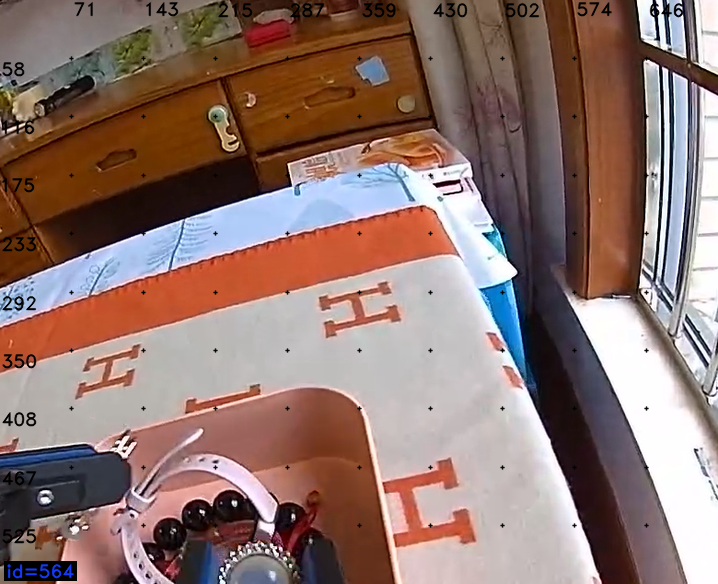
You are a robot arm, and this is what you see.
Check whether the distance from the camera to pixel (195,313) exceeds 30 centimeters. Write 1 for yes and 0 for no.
1
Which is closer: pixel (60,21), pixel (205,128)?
pixel (205,128)
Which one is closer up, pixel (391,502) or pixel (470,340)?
pixel (391,502)
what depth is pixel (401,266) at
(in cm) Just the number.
37.5
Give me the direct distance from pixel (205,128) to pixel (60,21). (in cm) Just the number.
75.0
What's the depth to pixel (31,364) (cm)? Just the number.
38.6
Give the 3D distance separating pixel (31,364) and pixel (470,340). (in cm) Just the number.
32.8
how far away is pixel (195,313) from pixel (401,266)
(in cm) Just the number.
14.6
